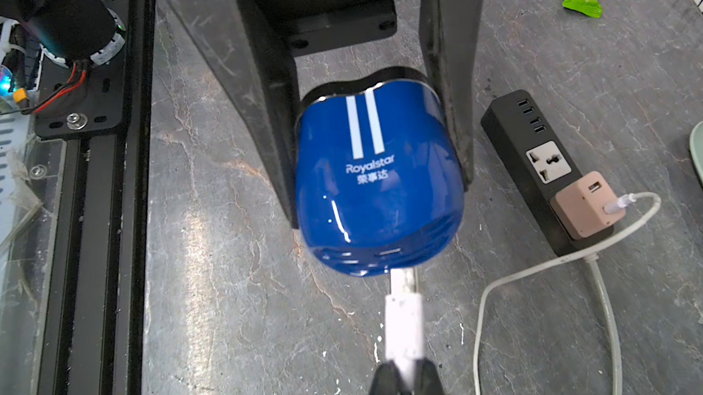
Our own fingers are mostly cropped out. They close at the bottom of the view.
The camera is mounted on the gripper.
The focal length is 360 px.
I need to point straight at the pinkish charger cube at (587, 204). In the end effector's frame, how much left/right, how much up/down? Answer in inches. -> It's 5.6 in right and 2.3 in down.
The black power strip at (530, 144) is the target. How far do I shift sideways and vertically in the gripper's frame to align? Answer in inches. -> It's 4.7 in right and 1.7 in down in the gripper's frame.
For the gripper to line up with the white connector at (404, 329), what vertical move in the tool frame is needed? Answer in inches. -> I'd say 0.6 in up.
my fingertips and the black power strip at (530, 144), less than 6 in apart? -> Nope.
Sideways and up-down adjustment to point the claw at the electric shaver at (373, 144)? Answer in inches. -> Jog 0.4 in left and 1.9 in up.
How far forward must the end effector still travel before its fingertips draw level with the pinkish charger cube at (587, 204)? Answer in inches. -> Still 7.2 in.
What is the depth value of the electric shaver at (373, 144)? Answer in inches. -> It's about 4.2 in away.
